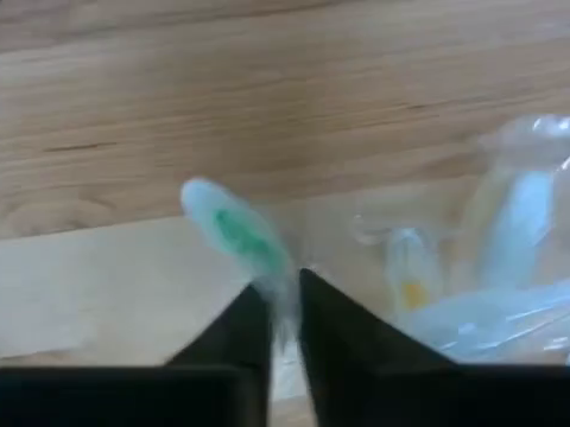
(1) Tell me the distance from the camera to the spot at pixel x=185, y=160. Use cm. Roughly is fine.
Solution: 9 cm
(2) From the camera, how far is the spot at pixel x=24, y=147 (cm)? Roughly is fine.
Solution: 8 cm
(3) i need the depth for the spot at pixel x=93, y=403
Use cm. Roughly is fine.
Solution: 3 cm
(4) quick q: the spot at pixel x=145, y=45 under 4 cm from the cam?
Solution: No
(5) The spot at pixel x=487, y=303 closer than 33 cm to the lens?
Solution: Yes
(6) Work out how far the spot at pixel x=255, y=190 is from the camera's viewpoint. Use cm. Roughly is fine.
Solution: 10 cm
(7) Range to the spot at pixel x=538, y=304 (cm)? Roughly is fine.
Solution: 15 cm
